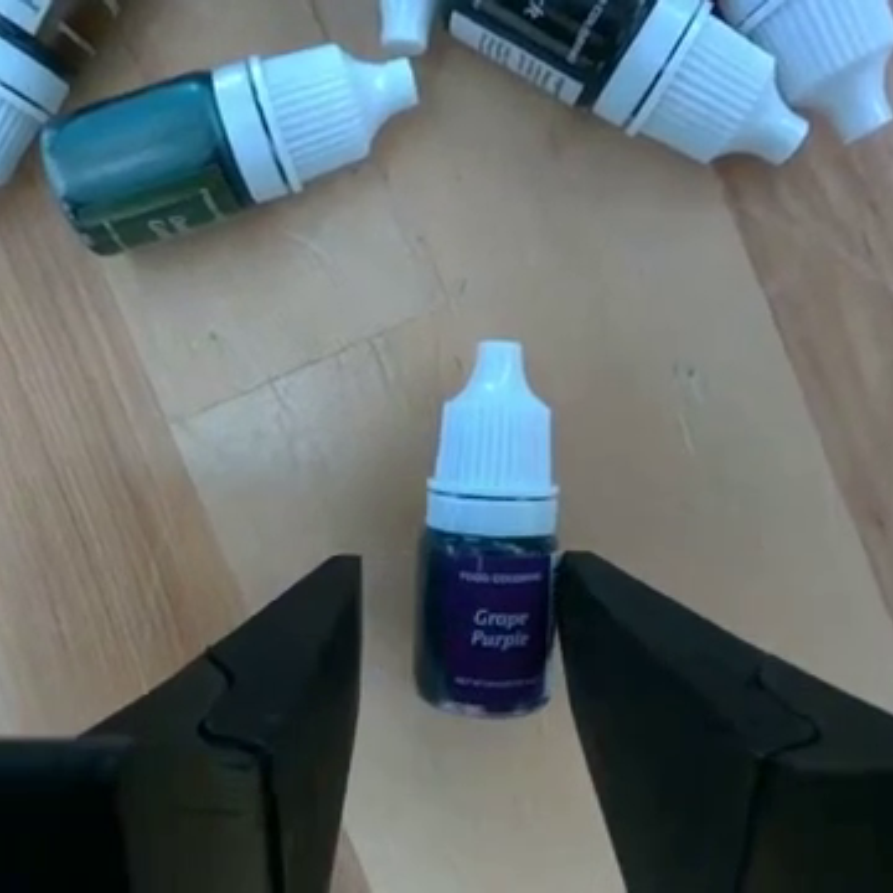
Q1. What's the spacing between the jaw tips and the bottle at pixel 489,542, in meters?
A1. 0.012

